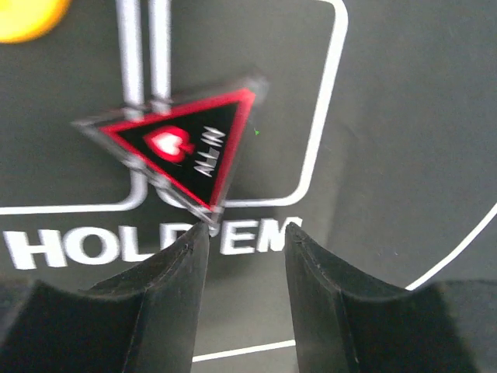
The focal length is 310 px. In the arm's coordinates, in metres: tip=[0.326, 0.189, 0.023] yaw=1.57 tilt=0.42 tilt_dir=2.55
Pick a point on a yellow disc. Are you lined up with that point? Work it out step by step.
Yellow disc: pixel (26, 19)
Spot straight below the gripper: (242, 220)
Gap right in the image ≈ -0.069 m
Gap up in the image ≈ 0.091 m
Image right, in the arm's axes = (cos(yaw), sin(yaw)) = (cos(1.57), sin(1.57)) = (0.001, 1.000)
Image up, in the arm's axes = (-sin(yaw), cos(yaw)) = (-1.000, 0.001)
Move = gap right × image right + gap up × image up = -0.069 × (0.001, 1.000) + 0.091 × (-1.000, 0.001) = (-0.091, -0.069) m
New position = tip + move = (0.326, 0.189) + (-0.091, -0.069) = (0.235, 0.120) m
Length of the move = √((-0.091)² + (-0.069)²) = 0.114 m
Lined up (within 0.02 m)? 0.114 ≥ 0.02, so no
